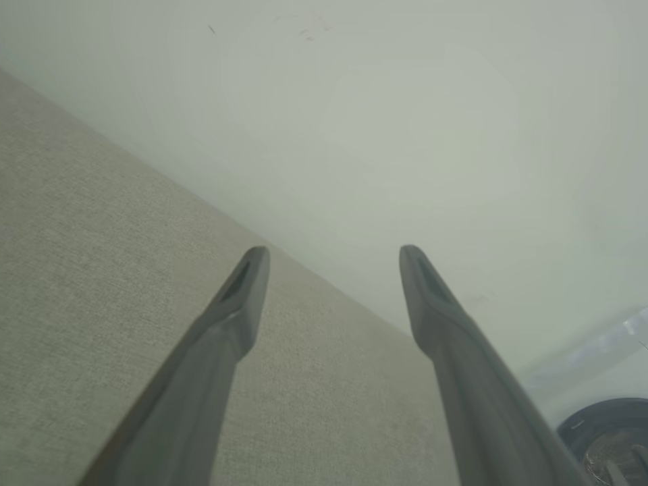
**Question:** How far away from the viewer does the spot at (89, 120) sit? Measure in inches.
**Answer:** 21.1 in

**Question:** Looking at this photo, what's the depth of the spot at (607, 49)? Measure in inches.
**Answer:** 21.9 in

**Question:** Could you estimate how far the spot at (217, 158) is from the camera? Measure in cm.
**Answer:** 59.2 cm

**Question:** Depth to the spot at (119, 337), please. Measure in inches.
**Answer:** 9.3 in

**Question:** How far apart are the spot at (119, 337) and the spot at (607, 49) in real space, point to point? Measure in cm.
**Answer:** 86.6 cm

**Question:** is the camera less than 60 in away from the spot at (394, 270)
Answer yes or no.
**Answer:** yes

